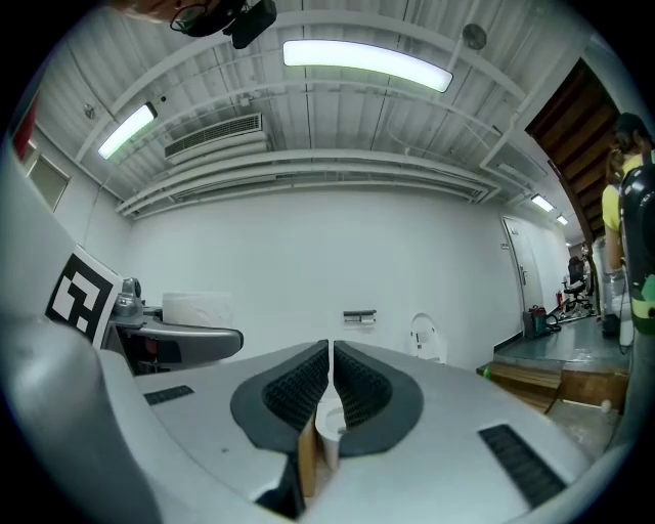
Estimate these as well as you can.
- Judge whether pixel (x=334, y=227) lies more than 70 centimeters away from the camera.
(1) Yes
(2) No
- (1)
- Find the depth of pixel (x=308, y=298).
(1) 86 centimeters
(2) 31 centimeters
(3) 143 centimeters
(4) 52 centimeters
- (3)
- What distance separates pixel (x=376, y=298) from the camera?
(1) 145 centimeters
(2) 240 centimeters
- (1)
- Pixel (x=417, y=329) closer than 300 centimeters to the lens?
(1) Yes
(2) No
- (1)
